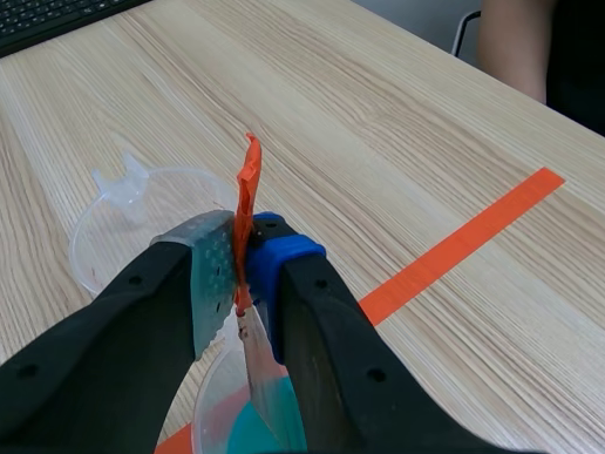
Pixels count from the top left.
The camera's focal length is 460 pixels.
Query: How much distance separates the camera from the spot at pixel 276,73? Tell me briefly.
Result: From where the picture was taken, the spot at pixel 276,73 is about 47.4 cm away.
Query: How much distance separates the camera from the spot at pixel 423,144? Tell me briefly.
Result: From where the picture was taken, the spot at pixel 423,144 is about 39.6 cm away.
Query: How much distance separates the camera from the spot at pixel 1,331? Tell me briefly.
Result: From where the picture was taken, the spot at pixel 1,331 is about 31.4 cm away.
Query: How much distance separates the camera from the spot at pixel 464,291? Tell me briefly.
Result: From where the picture was taken, the spot at pixel 464,291 is about 31.1 cm away.
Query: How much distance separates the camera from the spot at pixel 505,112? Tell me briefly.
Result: From where the picture was taken, the spot at pixel 505,112 is about 41.4 cm away.
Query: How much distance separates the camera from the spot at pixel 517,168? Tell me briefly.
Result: From where the picture was taken, the spot at pixel 517,168 is about 37.3 cm away.
